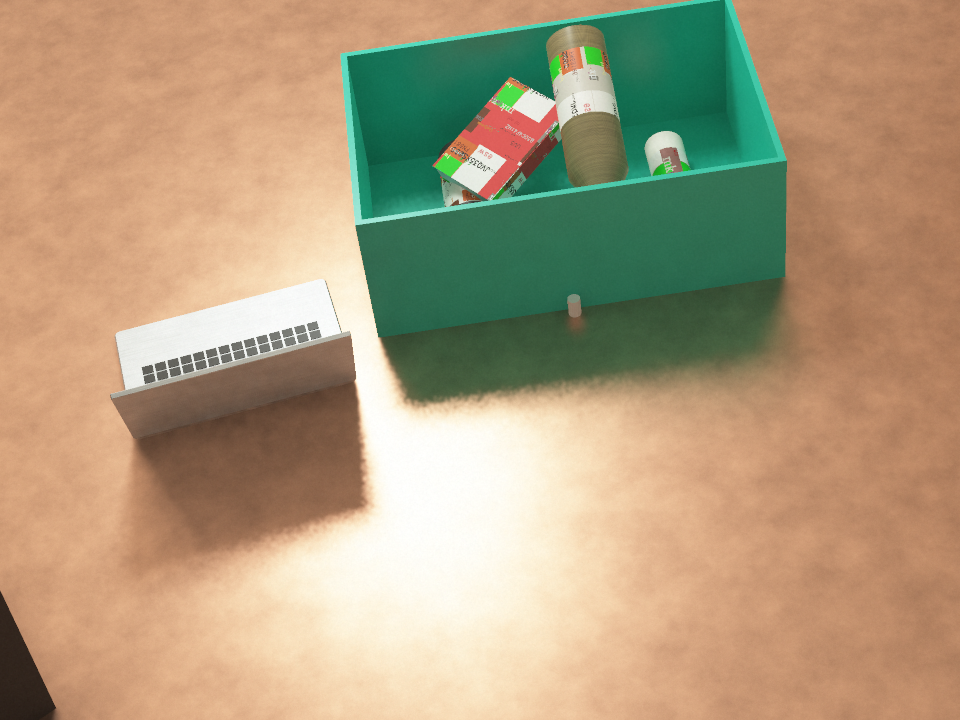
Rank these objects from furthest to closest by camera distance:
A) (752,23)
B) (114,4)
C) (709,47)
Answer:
(114,4) > (752,23) > (709,47)

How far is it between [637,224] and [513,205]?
18.3cm

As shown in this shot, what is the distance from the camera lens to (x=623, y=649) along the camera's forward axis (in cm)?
231.8

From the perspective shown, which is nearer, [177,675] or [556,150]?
[177,675]

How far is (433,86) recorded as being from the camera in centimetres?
291.9

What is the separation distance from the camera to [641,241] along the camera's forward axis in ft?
8.74

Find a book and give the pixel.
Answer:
(502, 143)

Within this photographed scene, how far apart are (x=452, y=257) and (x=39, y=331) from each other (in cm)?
65.8

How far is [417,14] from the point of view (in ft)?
10.82

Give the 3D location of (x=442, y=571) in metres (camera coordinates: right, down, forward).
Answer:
(-0.048, 0.273, 2.433)

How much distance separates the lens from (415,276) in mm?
2667

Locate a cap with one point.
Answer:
[574,305]

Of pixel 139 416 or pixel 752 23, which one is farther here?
pixel 752 23

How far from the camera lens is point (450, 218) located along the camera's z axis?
2598 mm

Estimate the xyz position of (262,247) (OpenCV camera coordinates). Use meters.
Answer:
(-0.336, -0.174, 2.911)

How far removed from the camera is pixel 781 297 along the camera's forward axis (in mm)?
2714

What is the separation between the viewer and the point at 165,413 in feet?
8.46

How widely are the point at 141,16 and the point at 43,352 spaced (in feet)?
2.76

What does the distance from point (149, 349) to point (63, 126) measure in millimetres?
606
